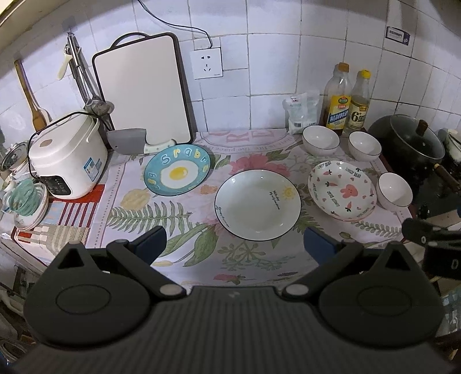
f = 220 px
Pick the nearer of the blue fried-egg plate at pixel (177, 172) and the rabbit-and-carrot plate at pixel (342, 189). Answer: the rabbit-and-carrot plate
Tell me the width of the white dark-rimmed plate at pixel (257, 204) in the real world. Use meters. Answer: I'd say 0.200 meters.
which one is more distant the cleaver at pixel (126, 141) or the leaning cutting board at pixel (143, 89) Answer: The cleaver, I'd say.
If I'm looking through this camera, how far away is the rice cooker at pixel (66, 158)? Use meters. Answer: 0.460 meters from the camera.
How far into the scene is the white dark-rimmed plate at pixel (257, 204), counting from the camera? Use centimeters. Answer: That's 50.4 centimeters.
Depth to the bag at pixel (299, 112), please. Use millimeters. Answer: Maybe 638 millimeters.
